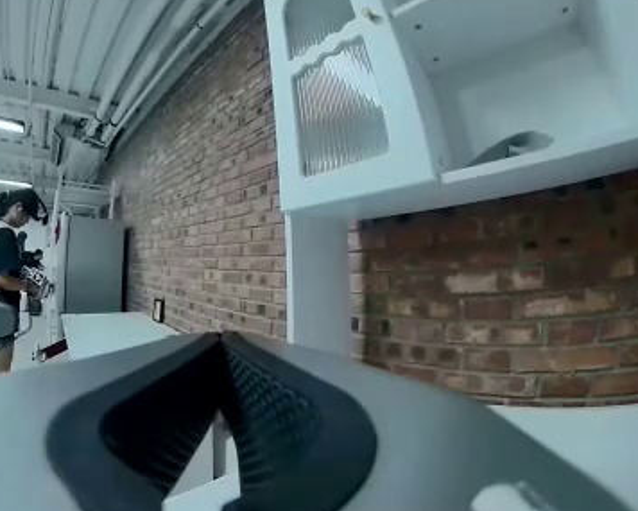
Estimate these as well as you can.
When the spot at [70, 233] and the spot at [224, 58] are compared by distance to the camera, the closer is the spot at [224, 58].
The vector from the spot at [70, 233] to the spot at [17, 149] has a length of 2.22 m.
The estimated depth of the spot at [20, 146] from the camera is 1.84 m.
